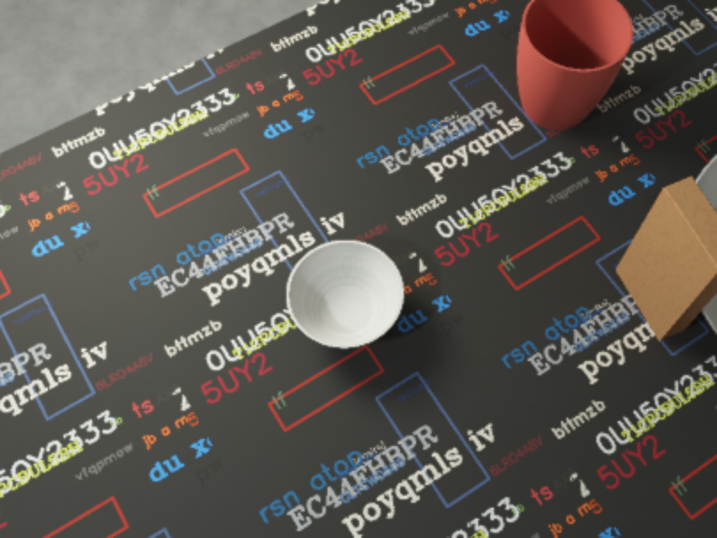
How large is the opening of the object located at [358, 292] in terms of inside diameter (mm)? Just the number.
80
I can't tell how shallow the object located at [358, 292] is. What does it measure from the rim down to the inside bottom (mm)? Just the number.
32
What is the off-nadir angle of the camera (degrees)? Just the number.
25
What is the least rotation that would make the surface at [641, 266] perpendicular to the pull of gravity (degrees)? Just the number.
90
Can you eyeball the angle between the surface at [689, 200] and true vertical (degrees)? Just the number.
90
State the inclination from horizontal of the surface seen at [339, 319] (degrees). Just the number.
1
